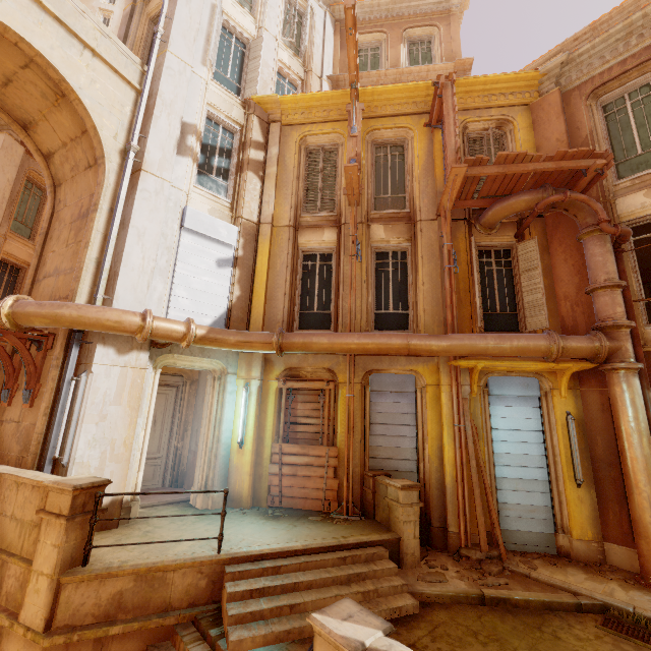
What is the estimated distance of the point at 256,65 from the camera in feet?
36.2

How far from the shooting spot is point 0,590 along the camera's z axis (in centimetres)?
503

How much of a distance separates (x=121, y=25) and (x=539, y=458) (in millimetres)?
18338

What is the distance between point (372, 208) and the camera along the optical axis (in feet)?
33.6

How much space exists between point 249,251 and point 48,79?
18.4 ft

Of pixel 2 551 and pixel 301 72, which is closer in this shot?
pixel 2 551

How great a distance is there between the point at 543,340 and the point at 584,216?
11.0 ft

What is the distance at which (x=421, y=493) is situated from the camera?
785cm

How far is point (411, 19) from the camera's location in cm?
1439

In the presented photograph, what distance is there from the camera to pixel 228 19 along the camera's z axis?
11.0m

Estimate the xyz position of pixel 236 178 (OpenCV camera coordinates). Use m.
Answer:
(-2.76, -4.55, 10.09)

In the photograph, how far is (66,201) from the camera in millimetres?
8492

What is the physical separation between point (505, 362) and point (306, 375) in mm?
4951

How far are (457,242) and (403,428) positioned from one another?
5.43 metres

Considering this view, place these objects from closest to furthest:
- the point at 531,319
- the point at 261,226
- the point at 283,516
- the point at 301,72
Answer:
the point at 283,516, the point at 531,319, the point at 261,226, the point at 301,72

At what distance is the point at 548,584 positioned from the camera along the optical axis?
601 centimetres

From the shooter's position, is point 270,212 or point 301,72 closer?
point 270,212

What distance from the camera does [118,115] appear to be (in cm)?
804

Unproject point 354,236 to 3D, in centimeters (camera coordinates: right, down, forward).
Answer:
(84, -258, 944)

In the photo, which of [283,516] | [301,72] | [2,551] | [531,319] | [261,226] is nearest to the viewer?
[2,551]

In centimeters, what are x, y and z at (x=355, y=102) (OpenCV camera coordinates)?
(91, -679, 990)

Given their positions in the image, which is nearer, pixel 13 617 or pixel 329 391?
pixel 13 617

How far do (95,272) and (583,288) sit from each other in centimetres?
1160
